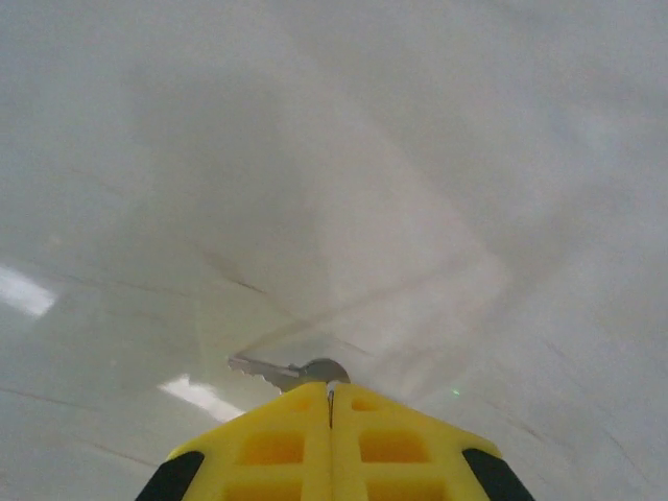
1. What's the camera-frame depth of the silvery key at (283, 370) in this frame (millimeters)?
~105 mm
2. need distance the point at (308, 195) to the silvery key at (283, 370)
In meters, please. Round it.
~0.05 m
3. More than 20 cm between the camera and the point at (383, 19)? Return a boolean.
false
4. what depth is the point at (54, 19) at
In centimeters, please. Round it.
~7 cm
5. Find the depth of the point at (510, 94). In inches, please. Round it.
~4 in
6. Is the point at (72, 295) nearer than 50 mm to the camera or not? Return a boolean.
false
